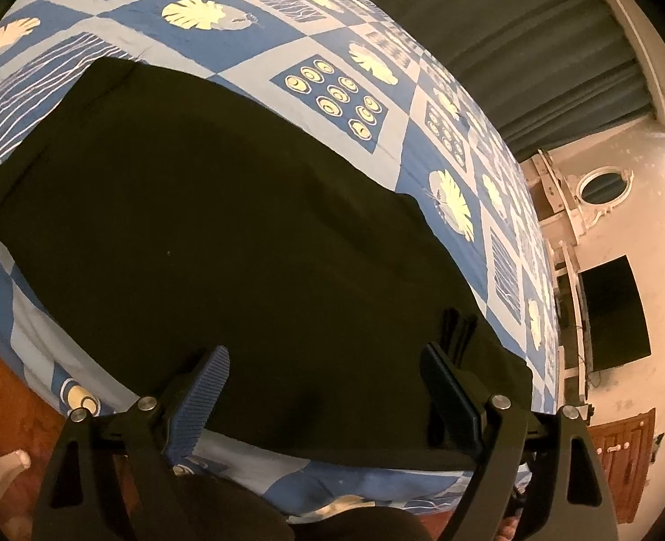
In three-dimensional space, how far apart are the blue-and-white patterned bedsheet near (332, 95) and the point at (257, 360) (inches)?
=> Approximately 12.2 inches
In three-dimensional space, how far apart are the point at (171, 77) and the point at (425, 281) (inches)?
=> Approximately 10.7 inches
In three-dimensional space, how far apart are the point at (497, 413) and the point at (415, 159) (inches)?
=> Approximately 14.3 inches
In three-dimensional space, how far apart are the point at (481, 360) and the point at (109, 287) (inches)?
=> Approximately 13.1 inches
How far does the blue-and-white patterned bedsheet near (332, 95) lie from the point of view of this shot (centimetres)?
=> Approximately 29.1 centimetres
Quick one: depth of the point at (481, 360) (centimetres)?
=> Approximately 26.3 centimetres
